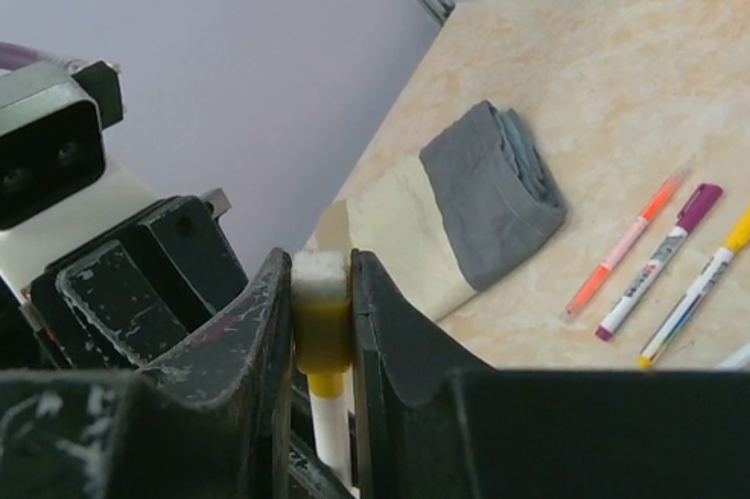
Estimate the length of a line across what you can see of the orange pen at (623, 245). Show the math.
True span ≈ 15.0 cm
Edges: (566, 317), (684, 169)
Span in the image = sqrt((684 - 566)^2 + (317 - 169)^2) = 189 px
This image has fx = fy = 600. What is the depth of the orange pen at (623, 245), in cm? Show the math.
Depth = focal length * true span / span in the image = 600 * 15.0 / 189 = 47.6 cm
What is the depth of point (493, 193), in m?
0.549
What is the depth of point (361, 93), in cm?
92.3
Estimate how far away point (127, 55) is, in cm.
74.1
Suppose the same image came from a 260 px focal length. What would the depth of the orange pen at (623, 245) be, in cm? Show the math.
Depth = focal length * true span / span in the image = 260 * 15.0 / 189 = 20.6 cm
